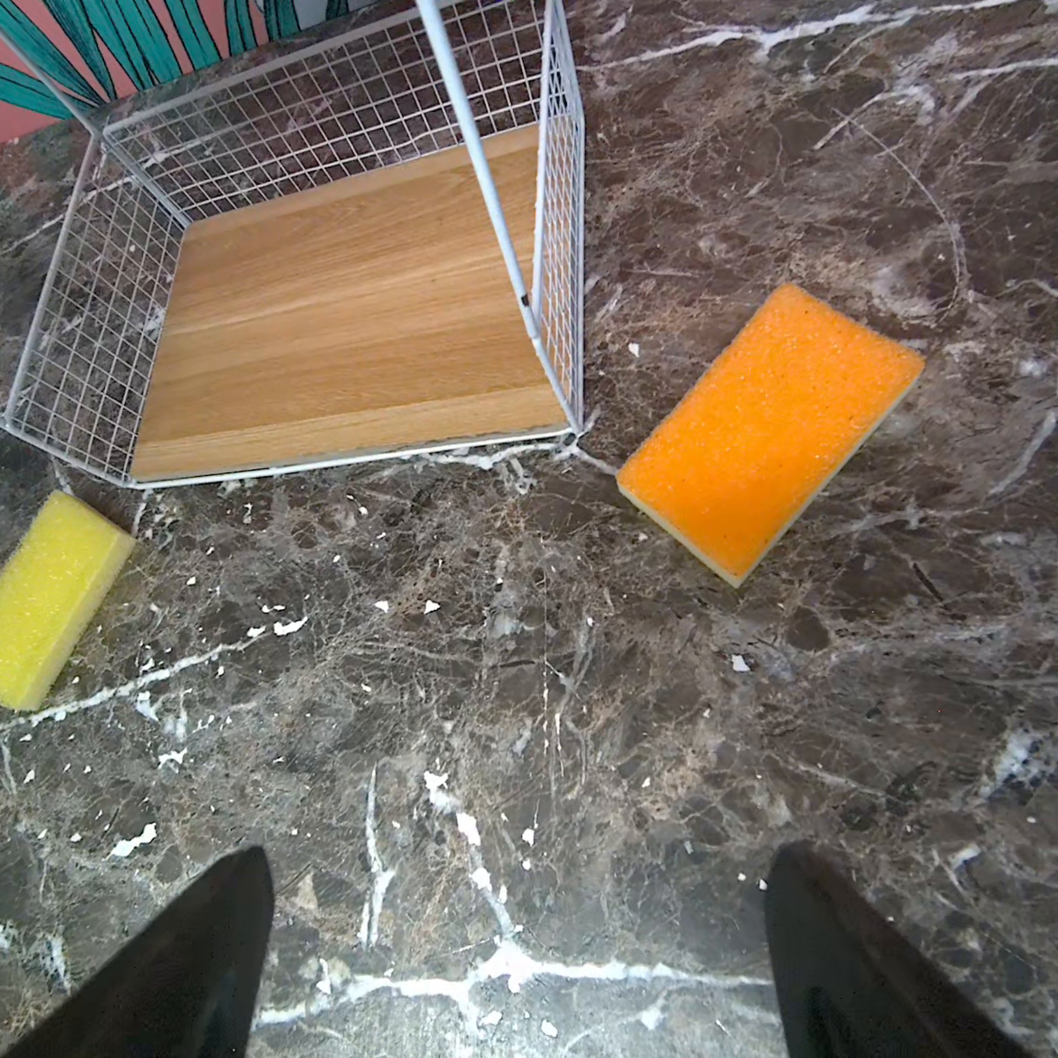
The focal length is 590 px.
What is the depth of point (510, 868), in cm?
26.0
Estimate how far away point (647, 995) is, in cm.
23.2
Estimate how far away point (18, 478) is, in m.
0.439
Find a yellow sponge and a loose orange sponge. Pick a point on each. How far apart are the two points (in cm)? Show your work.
Yellow sponge: pixel (45, 600), depth ≈ 36.6 cm
Loose orange sponge: pixel (770, 426), depth ≈ 25.9 cm
Difference across the image ≈ 40.8 cm
Depth difference = 36.6 - 25.9 = 10.7 cm
Straight-line distance = √(difference across the image² + depth difference²) = √(40.8² + 10.7²) = 42.2 cm
